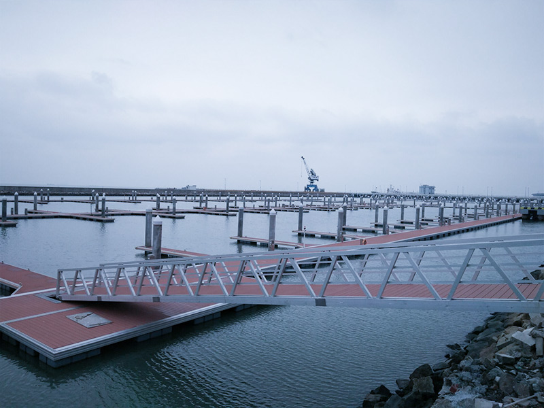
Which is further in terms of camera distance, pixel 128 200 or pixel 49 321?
pixel 128 200

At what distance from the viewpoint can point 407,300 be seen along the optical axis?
7312mm

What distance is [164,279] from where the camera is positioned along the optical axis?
46.4 feet

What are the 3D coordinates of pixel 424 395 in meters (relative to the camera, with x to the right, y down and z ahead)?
(2.63, 3.30, 7.49)

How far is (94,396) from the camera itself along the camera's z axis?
27.1 ft

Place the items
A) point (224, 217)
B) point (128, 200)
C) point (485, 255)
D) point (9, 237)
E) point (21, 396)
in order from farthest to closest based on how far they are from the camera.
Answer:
point (128, 200), point (224, 217), point (9, 237), point (21, 396), point (485, 255)

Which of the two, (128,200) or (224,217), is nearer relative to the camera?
(224,217)

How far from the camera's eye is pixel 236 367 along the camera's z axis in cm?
952

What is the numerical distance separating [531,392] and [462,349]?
4.19 meters

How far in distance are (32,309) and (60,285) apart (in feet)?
5.48

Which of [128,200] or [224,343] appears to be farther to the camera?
[128,200]

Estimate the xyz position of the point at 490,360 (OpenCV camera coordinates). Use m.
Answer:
(4.13, 2.95, 8.21)

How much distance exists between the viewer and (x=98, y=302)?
11570mm

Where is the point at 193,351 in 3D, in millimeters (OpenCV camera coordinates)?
(-1870, 3506, 10344)

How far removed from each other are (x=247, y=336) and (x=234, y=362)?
1670mm

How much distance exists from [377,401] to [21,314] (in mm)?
8513

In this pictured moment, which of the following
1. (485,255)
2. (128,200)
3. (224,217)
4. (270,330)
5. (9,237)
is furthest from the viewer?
(128,200)

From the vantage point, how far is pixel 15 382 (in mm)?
8555

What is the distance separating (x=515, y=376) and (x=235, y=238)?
2218cm

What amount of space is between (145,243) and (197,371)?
1656cm

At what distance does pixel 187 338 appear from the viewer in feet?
36.2

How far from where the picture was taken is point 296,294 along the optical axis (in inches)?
386

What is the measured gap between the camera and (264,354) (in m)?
10.2
